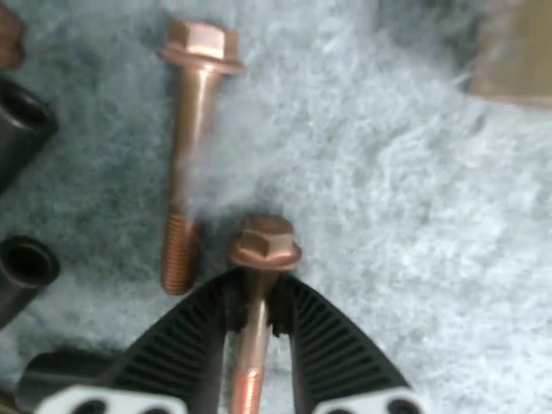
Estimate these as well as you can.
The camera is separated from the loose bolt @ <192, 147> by 96 mm.
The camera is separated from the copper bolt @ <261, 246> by 98 mm.
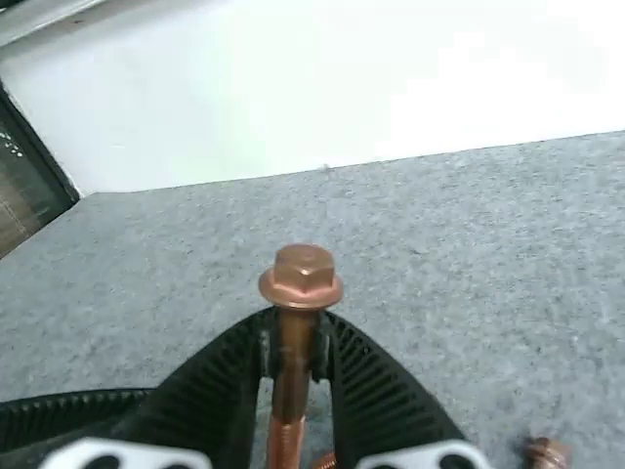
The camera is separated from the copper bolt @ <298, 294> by 99 mm.
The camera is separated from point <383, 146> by 479 mm.
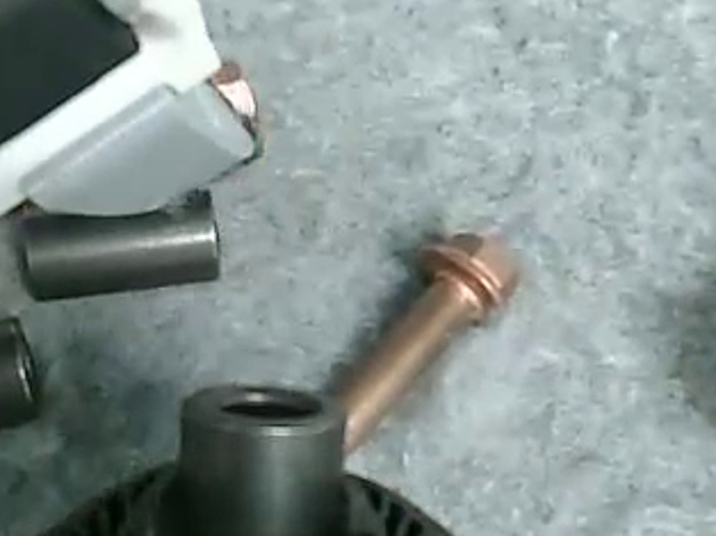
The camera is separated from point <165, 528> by 112 mm.
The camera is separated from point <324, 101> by 213 mm.
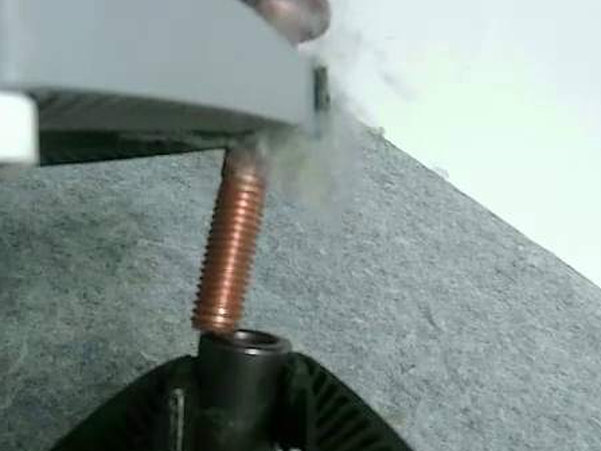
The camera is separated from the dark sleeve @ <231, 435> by 107 mm.
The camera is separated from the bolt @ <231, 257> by 108 mm.
